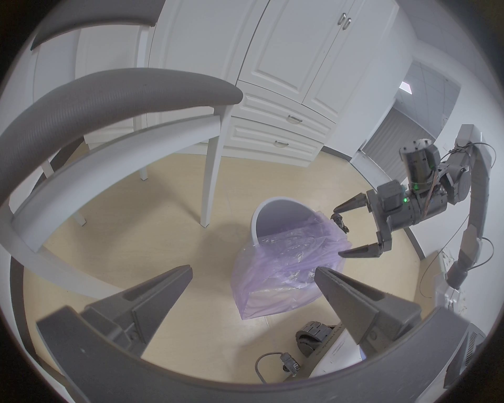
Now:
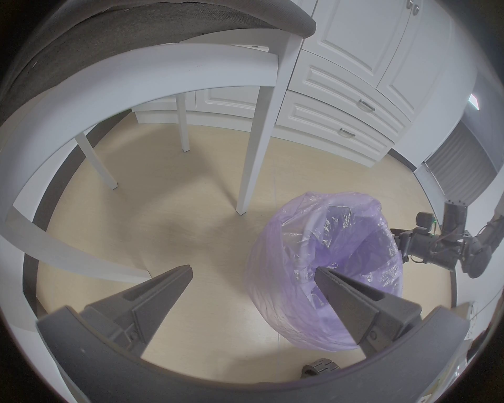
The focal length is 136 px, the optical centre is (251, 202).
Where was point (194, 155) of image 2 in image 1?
[152, 183]
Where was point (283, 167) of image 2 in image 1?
[232, 181]
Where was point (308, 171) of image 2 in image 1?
[253, 181]
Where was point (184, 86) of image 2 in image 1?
[172, 150]
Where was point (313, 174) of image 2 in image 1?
[258, 183]
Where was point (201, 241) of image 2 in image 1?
[177, 256]
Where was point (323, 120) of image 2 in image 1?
[260, 136]
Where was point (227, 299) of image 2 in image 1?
[212, 297]
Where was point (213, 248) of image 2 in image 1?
[189, 259]
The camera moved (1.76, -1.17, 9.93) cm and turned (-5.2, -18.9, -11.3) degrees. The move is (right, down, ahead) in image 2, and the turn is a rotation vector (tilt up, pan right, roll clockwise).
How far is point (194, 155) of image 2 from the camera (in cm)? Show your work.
In image 1: (152, 183)
Lens distortion: too large to triangulate
Depth ≈ 52.4 cm
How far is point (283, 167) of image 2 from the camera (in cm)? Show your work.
In image 1: (232, 181)
Lens distortion: small
With the camera's turn undone = (232, 181) rotated by (5.2, 18.9, 11.3) degrees = (283, 169)
Parallax in y = 169 − 167 = 2 px, too small to triangulate
Depth ≈ 58.2 cm
